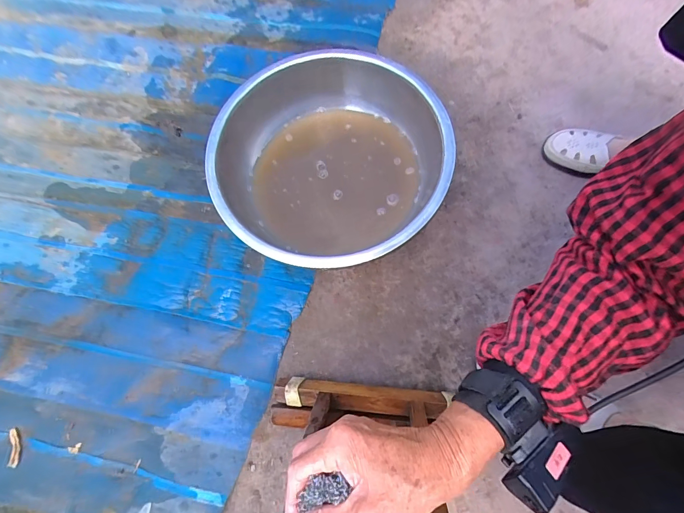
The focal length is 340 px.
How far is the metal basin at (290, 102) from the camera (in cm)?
59.4
